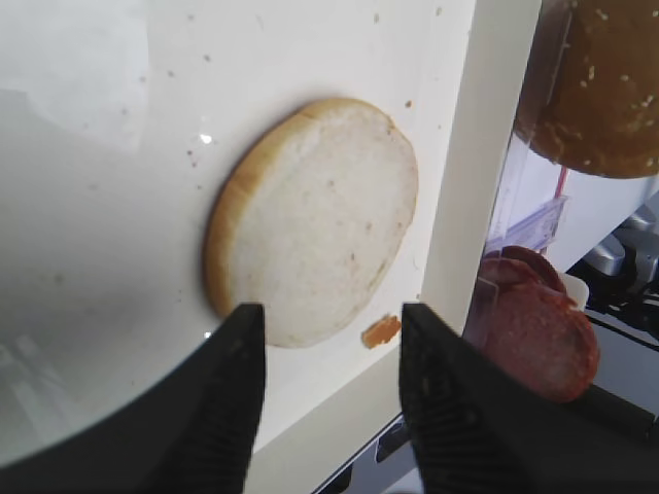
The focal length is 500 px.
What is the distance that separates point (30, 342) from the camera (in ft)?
0.384

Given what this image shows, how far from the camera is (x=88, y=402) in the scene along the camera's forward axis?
135 mm

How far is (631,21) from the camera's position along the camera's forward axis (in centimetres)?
19.4

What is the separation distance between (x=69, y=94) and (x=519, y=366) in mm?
245

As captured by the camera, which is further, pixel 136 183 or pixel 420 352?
pixel 136 183

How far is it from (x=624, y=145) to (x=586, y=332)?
89mm

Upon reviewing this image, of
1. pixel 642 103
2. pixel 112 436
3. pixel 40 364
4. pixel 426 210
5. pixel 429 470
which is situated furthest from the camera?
pixel 426 210

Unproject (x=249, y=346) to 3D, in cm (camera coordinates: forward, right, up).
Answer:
(9.9, -1.6, -2.4)

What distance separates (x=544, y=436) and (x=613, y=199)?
1.839 feet

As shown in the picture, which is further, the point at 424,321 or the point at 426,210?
the point at 426,210

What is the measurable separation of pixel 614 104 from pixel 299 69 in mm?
138

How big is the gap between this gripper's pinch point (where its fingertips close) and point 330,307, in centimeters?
5.8

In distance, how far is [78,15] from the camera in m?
0.101

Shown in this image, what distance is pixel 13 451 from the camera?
0.124 metres

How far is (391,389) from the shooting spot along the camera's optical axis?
24.7 cm

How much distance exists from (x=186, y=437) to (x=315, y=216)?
10.0cm

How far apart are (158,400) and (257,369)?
0.112 feet

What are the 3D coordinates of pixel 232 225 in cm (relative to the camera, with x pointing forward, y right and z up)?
(13.7, -2.7, -0.1)

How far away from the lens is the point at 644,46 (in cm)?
19.4

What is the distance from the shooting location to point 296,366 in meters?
0.202

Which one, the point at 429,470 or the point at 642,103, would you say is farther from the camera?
the point at 642,103

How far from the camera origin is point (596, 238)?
1.848 ft

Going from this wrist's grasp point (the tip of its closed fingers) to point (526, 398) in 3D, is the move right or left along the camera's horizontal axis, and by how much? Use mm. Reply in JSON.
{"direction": "right", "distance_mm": 28}

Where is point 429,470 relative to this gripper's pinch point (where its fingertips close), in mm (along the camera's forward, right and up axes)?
(-26, 18, -18)

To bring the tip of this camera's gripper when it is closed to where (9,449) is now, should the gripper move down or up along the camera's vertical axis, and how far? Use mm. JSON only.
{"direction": "down", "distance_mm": 27}

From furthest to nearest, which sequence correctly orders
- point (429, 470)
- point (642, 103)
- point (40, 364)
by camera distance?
1. point (642, 103)
2. point (40, 364)
3. point (429, 470)

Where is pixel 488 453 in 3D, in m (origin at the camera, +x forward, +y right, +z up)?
(0.063, 0.019, -0.028)
